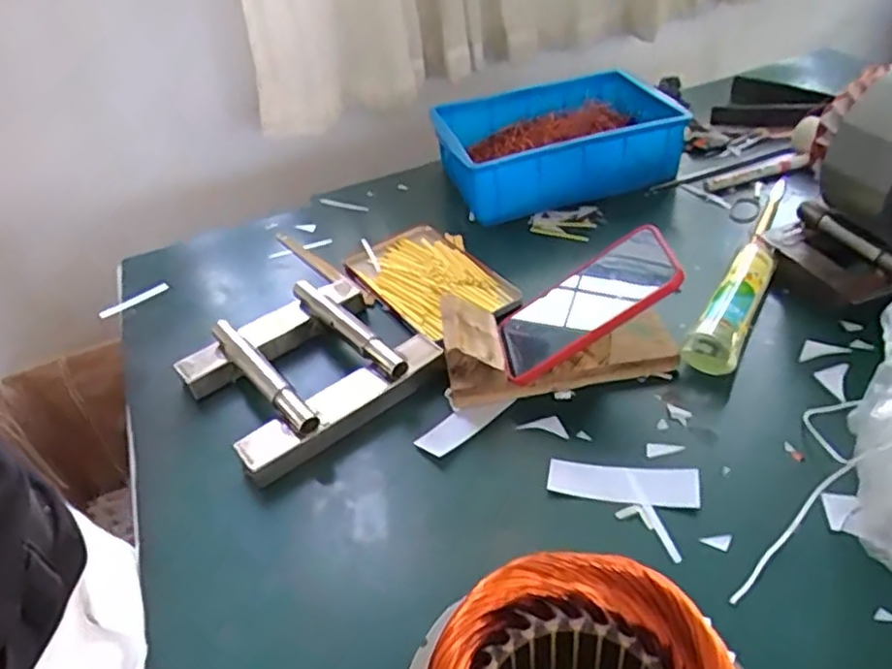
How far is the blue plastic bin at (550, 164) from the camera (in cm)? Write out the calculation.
Endpoints: (441, 165), (692, 115)
Actual size: about 32.9 cm
Size in pixels = sqrt((692 - 441)^2 + (165 - 115)^2) = 256 px
Focal length: about 680 px
Depth = focal length * actual size / size in pixels = 680 * 32.9 / 256 = 87.4 cm
